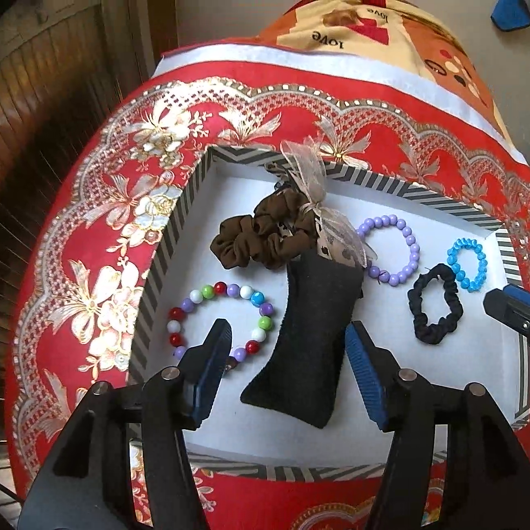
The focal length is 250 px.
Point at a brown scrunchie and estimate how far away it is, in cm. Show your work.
Pixel: (244, 238)
Opposite edges: (220, 261), (311, 210)
Size in pixels = sqrt((311 - 220)^2 + (261 - 210)^2) = 104 px
True size: about 7.4 cm
Distance from the camera = focal length * true size / size in pixels = 250 * 7.4 / 104 = 17.8 cm
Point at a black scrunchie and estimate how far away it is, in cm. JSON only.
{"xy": [432, 334], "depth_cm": 17.1}
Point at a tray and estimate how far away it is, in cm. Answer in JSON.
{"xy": [230, 179], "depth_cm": 21.4}
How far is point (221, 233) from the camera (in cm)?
17.2
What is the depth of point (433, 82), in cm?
26.7
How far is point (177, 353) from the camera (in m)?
0.147
